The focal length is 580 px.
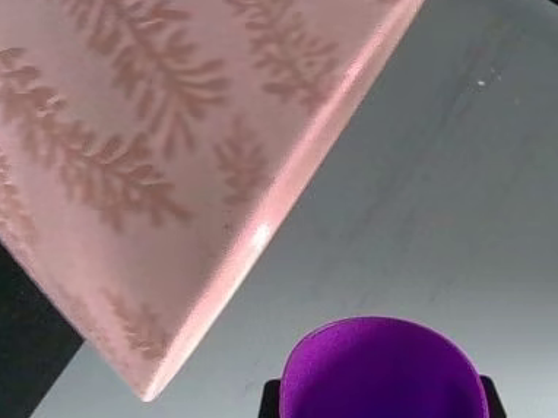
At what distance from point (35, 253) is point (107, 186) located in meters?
0.03

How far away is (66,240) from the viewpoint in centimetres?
10.8

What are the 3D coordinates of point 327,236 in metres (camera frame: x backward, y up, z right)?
(-0.744, -0.035, 0.064)

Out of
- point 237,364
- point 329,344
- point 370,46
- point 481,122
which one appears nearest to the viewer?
point 370,46

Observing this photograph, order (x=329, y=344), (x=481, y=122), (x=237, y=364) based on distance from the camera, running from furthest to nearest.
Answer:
(x=481, y=122) > (x=237, y=364) > (x=329, y=344)

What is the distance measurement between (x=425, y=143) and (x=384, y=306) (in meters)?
0.23

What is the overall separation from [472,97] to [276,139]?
2.491 ft

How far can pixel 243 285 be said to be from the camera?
0.73 meters

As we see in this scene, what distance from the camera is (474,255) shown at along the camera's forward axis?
29.43 inches

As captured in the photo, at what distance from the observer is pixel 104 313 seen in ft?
0.36

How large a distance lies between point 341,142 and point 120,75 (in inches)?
26.76

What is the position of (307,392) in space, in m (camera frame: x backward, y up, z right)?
(-0.162, -0.051, 0.008)

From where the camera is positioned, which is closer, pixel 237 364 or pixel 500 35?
pixel 237 364

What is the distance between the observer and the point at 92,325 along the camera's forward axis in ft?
0.38

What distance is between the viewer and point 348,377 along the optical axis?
165mm

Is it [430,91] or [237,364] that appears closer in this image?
[237,364]

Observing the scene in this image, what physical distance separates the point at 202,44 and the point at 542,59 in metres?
0.83

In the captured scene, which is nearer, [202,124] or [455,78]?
[202,124]

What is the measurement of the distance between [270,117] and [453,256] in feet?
2.30

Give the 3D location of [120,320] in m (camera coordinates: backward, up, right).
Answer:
(-0.108, -0.020, -0.028)

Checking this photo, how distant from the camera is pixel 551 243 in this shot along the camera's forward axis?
29.68 inches

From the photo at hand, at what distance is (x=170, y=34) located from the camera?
9.6 cm

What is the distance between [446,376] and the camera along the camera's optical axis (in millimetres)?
154
